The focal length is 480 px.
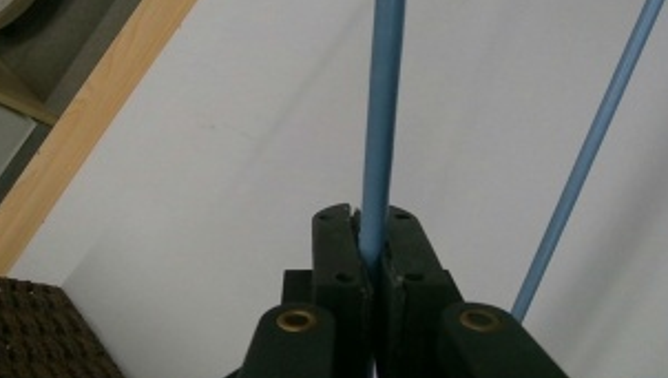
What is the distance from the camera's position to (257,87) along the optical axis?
1.123 feet

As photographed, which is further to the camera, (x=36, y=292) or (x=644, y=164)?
(x=36, y=292)

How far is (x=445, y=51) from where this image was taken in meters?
0.29

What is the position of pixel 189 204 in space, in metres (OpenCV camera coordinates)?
(-0.103, 0.011, 0.335)

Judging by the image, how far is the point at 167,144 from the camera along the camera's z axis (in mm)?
360

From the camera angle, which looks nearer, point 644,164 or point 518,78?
point 644,164

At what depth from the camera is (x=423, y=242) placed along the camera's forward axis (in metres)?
0.09

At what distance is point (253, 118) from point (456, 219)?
0.16 metres

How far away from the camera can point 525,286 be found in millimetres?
230

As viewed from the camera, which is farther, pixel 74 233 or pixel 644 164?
pixel 74 233

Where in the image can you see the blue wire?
(383, 118)

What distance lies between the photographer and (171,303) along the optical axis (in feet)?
1.03

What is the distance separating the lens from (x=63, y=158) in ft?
1.42

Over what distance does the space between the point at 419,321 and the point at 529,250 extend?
0.594 feet

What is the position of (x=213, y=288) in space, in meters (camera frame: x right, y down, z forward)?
(-0.078, 0.065, 0.305)

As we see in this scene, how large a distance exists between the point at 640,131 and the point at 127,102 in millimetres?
356

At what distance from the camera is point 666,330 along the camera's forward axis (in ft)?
0.68

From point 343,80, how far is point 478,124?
0.09 metres
